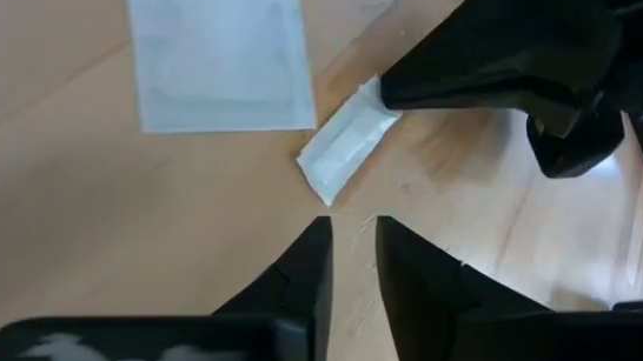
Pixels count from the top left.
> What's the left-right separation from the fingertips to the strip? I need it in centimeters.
left: 0.3cm
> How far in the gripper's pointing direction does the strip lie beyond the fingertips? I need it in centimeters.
4.6cm
